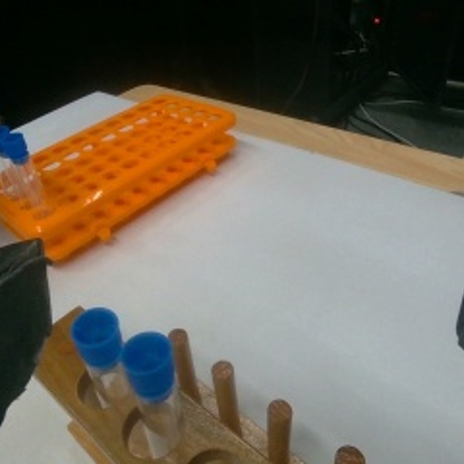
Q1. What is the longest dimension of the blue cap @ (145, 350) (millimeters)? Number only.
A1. 21

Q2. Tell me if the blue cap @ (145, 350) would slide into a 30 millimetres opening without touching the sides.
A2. yep

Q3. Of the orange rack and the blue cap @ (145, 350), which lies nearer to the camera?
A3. blue cap

